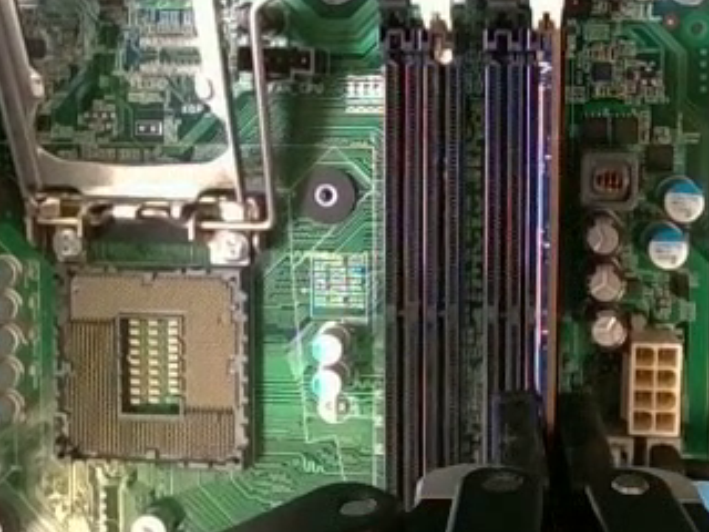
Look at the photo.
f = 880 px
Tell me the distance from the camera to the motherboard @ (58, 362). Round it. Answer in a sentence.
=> It's about 19 centimeters away.
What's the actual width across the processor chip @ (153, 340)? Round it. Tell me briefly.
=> Something like 4 centimeters.
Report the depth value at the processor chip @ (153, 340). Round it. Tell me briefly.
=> About 19 centimeters from the camera.
